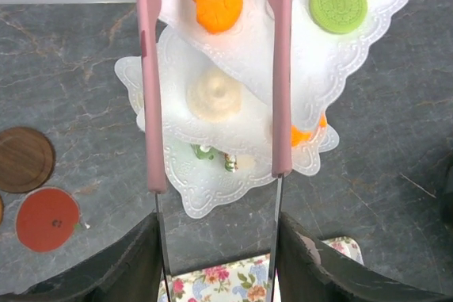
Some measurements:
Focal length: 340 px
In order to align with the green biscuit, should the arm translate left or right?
right

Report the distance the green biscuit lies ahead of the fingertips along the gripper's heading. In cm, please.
16.7 cm

